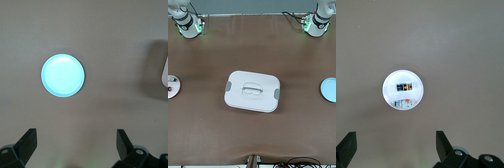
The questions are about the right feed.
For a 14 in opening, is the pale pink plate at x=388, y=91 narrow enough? yes
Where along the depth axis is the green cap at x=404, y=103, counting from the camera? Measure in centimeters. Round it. Somewhere near 60 cm.
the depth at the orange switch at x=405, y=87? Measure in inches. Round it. Its depth is about 23 in.
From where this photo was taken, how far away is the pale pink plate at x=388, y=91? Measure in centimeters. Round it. Maybe 63 cm.
